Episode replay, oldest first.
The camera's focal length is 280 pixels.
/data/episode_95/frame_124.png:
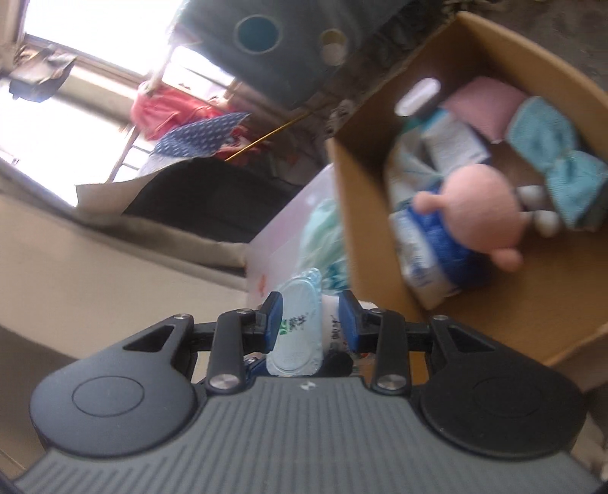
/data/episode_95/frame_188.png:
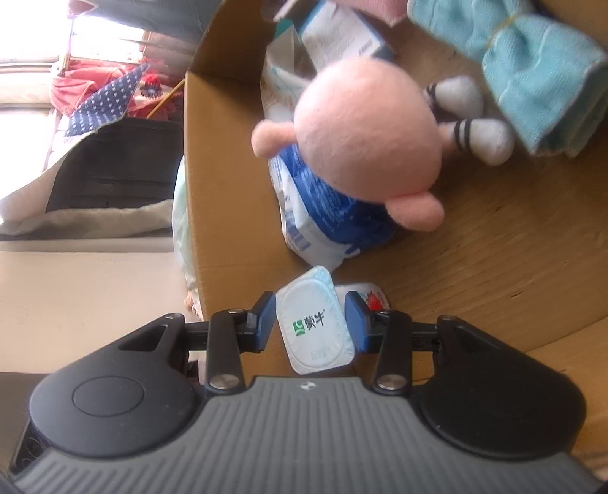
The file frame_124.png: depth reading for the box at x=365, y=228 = 35 centimetres
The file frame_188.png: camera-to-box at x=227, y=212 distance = 22 centimetres
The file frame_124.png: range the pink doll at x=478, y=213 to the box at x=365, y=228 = 15 centimetres
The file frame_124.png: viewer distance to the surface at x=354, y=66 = 133 centimetres
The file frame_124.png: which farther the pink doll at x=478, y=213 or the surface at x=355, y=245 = the surface at x=355, y=245
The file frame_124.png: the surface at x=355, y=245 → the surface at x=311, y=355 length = 21 centimetres
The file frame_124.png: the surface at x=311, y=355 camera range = 12 centimetres
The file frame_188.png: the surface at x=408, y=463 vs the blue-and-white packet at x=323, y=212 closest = the surface at x=408, y=463
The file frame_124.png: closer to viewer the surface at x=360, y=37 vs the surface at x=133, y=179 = the surface at x=133, y=179
